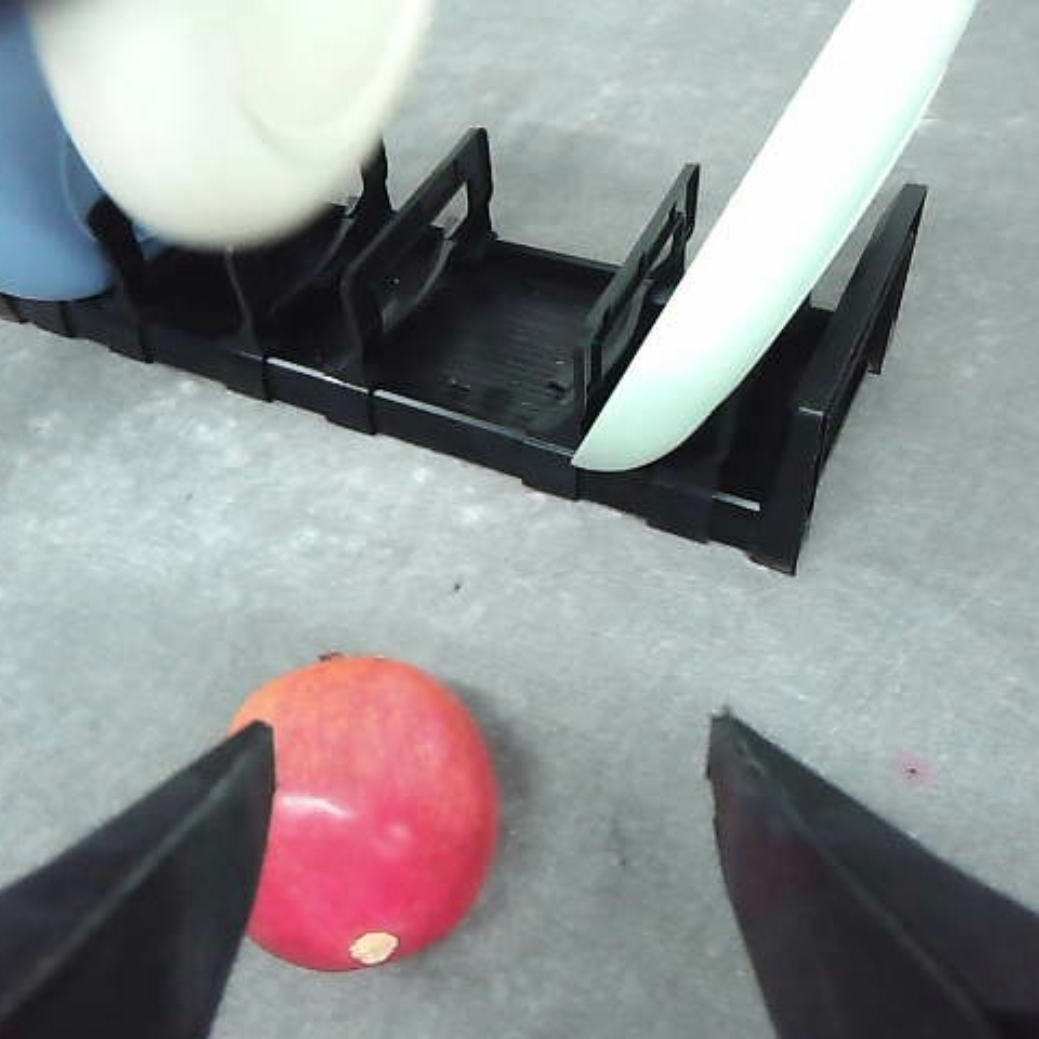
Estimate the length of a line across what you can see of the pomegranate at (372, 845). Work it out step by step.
True span ≈ 7.7 cm
Endpoints: (356, 656), (382, 963)
Span in the image = √((382 - 356)² + (963 - 656)²) = 308 px
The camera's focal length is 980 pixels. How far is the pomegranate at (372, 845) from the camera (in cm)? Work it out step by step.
Depth = focal length × true span / span in the image = 980 × 7.7 / 308 = 24.5 cm
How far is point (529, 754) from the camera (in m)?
0.311
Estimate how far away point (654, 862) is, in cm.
28.5
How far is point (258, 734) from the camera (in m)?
0.121
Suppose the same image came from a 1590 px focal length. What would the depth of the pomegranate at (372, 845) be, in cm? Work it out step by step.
Depth = focal length × true span / span in the image = 1590 × 7.7 / 308 = 39.8 cm
